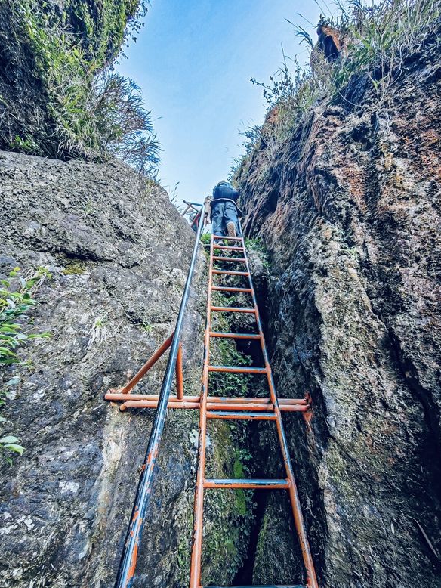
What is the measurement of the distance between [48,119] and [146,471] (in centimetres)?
334

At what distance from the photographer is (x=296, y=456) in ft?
5.93

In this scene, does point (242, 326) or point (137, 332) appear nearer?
point (137, 332)

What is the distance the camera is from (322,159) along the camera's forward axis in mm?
2806

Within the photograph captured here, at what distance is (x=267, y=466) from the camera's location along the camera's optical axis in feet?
6.88

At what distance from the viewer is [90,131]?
302 centimetres

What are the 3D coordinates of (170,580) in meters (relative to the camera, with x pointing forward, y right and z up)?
(1.55, -0.30, -1.72)

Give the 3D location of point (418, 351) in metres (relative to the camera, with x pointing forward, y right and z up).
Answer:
(1.47, 1.15, -0.34)

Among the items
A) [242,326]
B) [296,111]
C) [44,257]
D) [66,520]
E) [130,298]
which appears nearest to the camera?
[66,520]

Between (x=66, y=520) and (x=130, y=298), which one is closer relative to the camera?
(x=66, y=520)

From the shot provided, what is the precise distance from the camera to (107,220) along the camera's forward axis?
2.70 metres

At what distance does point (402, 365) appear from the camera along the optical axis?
1559 millimetres

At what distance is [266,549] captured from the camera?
1.72 metres

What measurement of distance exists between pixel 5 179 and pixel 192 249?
210 centimetres

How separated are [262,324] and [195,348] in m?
0.96

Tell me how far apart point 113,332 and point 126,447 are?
854 mm

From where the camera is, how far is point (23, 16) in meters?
2.53

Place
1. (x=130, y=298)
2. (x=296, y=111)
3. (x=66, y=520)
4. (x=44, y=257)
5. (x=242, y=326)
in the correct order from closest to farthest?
(x=66, y=520), (x=44, y=257), (x=130, y=298), (x=242, y=326), (x=296, y=111)

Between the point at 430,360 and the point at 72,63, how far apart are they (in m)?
4.25

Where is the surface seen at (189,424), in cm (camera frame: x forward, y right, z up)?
(215, -25, -109)

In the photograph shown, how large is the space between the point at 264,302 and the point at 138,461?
221 cm

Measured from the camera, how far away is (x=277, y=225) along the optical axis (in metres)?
3.83

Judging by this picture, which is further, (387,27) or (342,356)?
(387,27)
